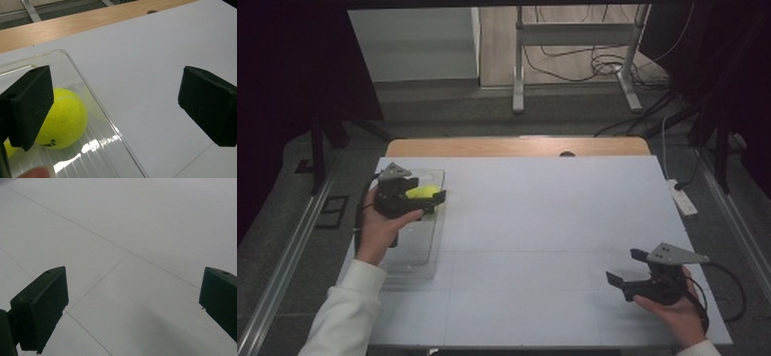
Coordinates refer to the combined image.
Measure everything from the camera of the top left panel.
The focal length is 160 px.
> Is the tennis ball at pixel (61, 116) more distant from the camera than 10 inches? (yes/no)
No.
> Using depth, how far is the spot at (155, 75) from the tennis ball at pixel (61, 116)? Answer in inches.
7.7 inches.
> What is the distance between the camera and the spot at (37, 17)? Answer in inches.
54.0 inches.
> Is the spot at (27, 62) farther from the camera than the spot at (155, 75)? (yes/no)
No.
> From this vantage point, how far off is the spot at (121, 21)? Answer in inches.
16.7 inches.
